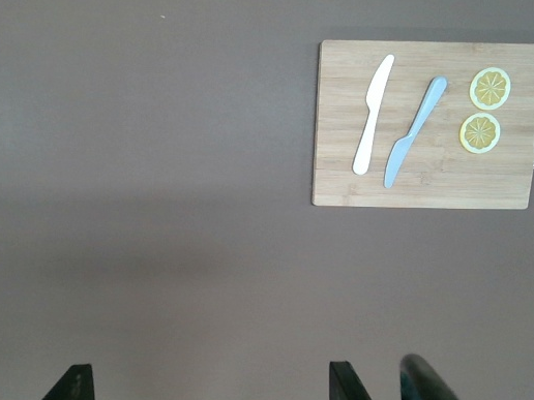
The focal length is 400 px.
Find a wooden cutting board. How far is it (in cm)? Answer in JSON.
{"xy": [440, 175], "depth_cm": 59.8}
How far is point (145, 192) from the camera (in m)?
0.618
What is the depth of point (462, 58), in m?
0.568
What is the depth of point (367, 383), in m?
0.670
